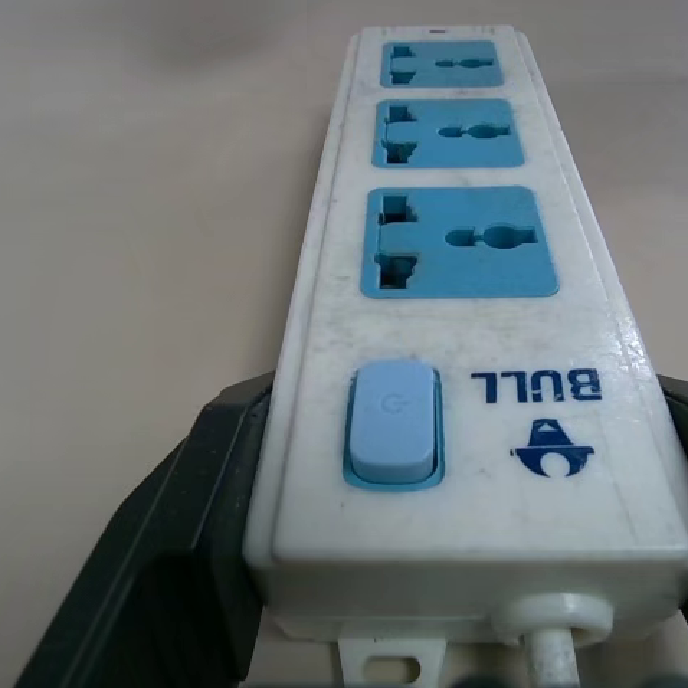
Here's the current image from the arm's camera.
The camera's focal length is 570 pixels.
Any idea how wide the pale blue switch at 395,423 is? My estimate is 1.1 centimeters.
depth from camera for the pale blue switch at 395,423 It's 7.3 centimeters away.
